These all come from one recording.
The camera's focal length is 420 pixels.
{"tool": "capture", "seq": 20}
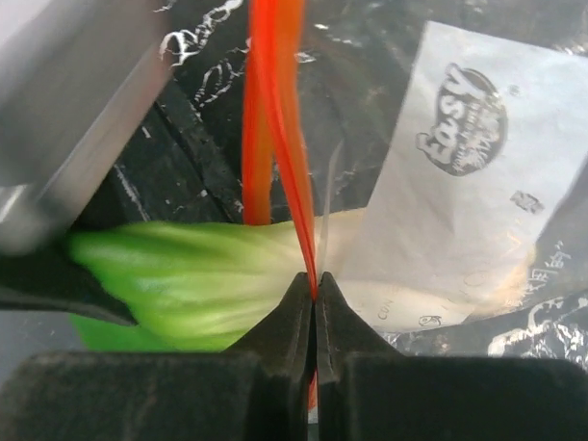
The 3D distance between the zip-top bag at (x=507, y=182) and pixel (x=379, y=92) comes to eleven centimetres.
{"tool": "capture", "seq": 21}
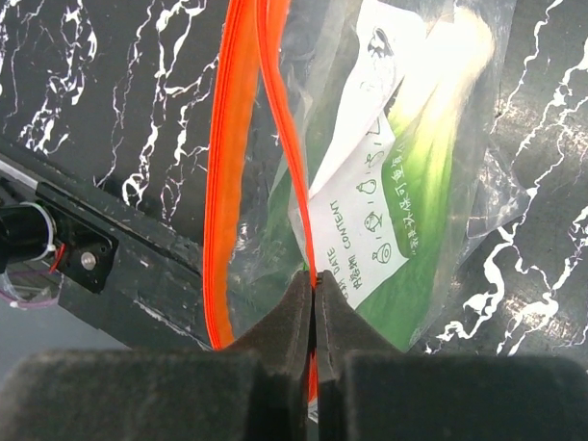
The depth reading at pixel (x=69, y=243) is forty-eight centimetres.
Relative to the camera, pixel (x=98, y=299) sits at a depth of forty-eight centimetres.
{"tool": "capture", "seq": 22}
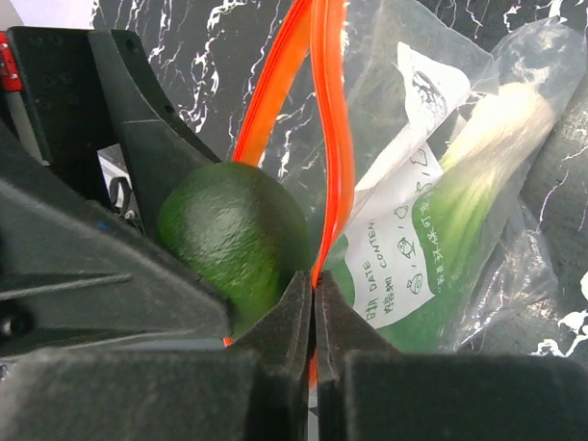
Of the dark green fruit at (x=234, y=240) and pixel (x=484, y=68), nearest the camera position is the dark green fruit at (x=234, y=240).
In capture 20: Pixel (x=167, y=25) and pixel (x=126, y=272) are twenty-eight centimetres apart.
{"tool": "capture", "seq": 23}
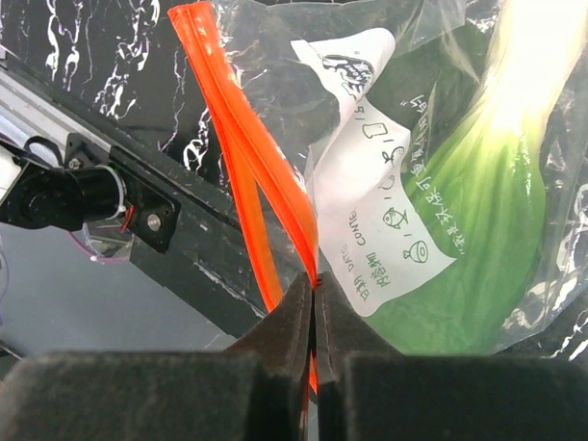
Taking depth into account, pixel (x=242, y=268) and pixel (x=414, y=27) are twenty-eight centimetres apart.
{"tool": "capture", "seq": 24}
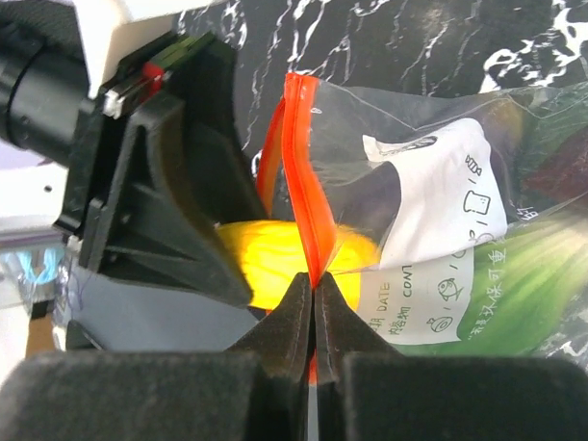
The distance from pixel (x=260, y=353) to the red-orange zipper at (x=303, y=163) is seven centimetres.
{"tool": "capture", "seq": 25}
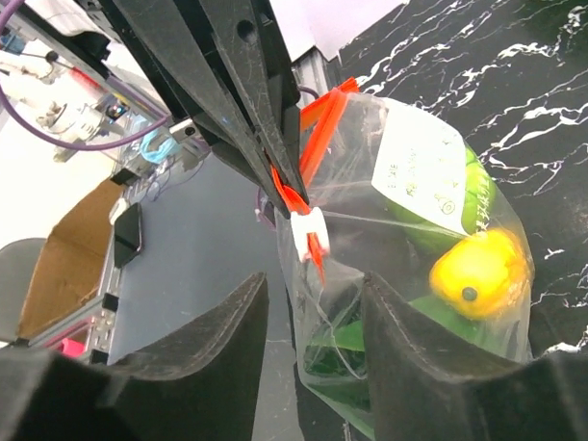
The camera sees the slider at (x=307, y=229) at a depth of eighteen centimetres.
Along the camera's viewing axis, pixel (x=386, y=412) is nine centimetres out.
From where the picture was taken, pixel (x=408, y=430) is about seven centimetres away.
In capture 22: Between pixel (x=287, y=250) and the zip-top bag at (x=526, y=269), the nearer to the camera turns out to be pixel (x=287, y=250).
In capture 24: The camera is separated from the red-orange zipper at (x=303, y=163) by fourteen centimetres.
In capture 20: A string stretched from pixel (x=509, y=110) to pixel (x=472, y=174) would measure five centimetres.
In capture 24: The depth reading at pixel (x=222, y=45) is twenty-one centimetres.
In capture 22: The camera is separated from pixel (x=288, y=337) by nine centimetres.
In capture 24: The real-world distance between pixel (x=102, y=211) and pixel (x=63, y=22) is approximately nine centimetres.
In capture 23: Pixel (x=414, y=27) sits twenty-nine centimetres from the camera.
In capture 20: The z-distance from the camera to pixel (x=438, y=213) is twenty-nine centimetres.
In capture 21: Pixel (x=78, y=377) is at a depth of three centimetres.
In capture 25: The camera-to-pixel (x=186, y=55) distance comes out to eighteen centimetres.
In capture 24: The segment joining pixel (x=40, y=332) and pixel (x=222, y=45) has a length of one hundred eleven centimetres.
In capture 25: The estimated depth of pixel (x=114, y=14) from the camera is nineteen centimetres.
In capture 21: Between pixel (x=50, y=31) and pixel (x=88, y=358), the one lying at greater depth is pixel (x=50, y=31).
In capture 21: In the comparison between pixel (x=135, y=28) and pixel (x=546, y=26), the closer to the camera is pixel (x=546, y=26).
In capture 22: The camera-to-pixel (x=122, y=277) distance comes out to thirteen centimetres.
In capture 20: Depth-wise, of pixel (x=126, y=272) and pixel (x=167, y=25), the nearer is pixel (x=126, y=272).
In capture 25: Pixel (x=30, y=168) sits two hundred three centimetres from the camera.
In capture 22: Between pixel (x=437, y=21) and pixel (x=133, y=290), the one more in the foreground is pixel (x=133, y=290).
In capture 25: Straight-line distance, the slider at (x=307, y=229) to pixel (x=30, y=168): two hundred twenty-three centimetres.
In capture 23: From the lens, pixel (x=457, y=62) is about twenty-eight centimetres away.
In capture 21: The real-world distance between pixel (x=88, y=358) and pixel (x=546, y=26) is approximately thirty-six centimetres.
